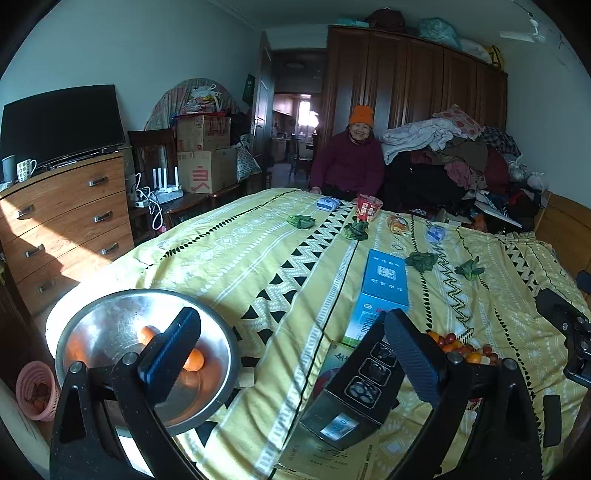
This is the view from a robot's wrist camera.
**Question:** I want to know how far the surface at (174, 416) is from the camera.
**Answer:** 8.4 inches

**Question:** Depth check: which is nearer the camera, the surface at (272, 81) or the surface at (406, 293)?
**Answer:** the surface at (406, 293)

**Question:** Depth comparison between the surface at (220, 340) and the surface at (267, 216): which is farther?
**Answer:** the surface at (267, 216)

**Question:** Who is nearer to the camera, the surface at (250, 178) or the surface at (480, 332)?
**Answer:** the surface at (480, 332)

**Question:** What is the Euclidean distance between the surface at (250, 178) and the surface at (272, 81)?
**Answer:** 56.2 inches

**Question:** From the surface at (480, 332), how far is the surface at (174, 416)?
**Answer:** 27.9 inches

**Question:** Length of the straight line joining the surface at (267, 216) and the surface at (406, 293)?
**Answer:** 26.8 inches

